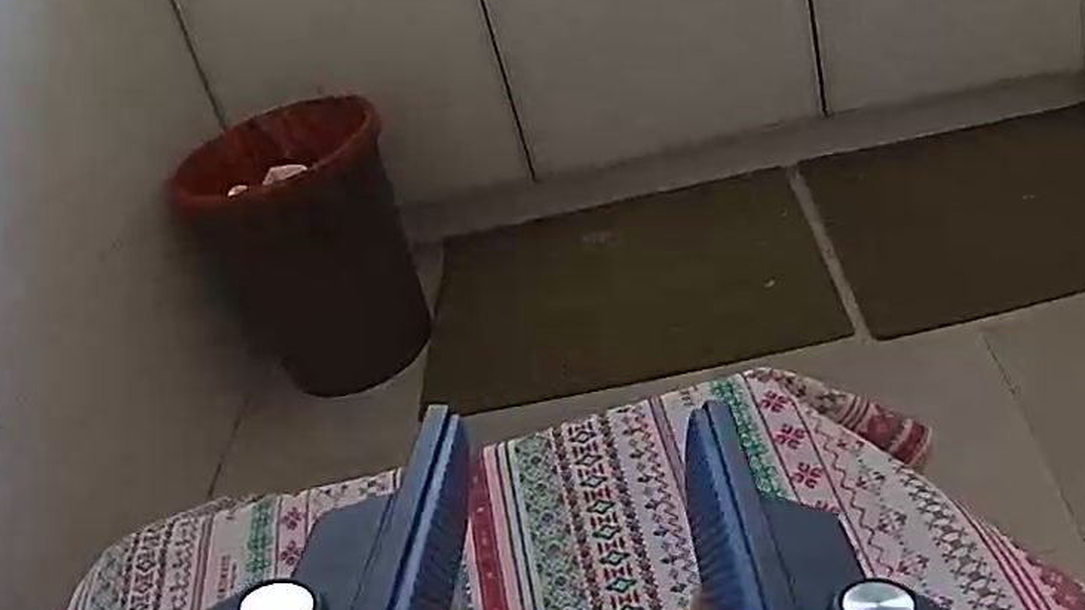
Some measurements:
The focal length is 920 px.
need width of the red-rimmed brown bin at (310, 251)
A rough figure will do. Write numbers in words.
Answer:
Twenty-two centimetres.
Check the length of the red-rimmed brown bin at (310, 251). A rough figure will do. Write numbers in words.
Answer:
Thirty-seven centimetres.
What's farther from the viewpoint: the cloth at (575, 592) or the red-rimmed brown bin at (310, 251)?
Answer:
The red-rimmed brown bin.
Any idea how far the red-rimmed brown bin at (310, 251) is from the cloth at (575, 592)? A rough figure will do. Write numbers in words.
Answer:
Sixty-two centimetres.
